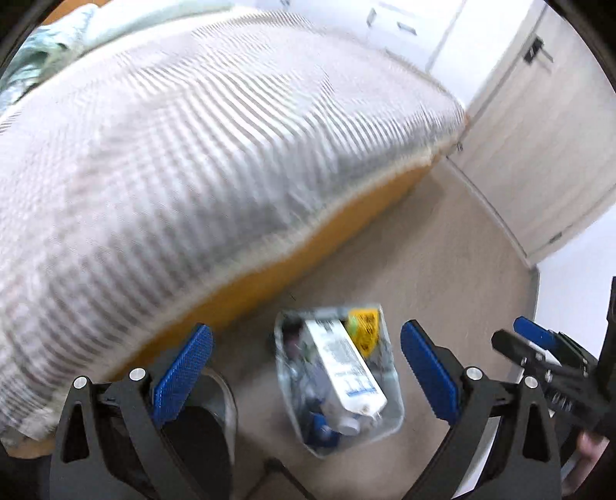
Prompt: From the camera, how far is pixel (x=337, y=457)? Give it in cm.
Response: 42

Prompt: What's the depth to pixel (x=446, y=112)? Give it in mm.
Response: 356

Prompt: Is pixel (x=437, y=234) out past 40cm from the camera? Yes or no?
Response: Yes

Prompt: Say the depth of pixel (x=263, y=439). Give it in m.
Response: 0.41

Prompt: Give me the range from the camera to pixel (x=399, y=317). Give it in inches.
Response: 24

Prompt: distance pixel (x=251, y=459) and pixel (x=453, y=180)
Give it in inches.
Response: 56

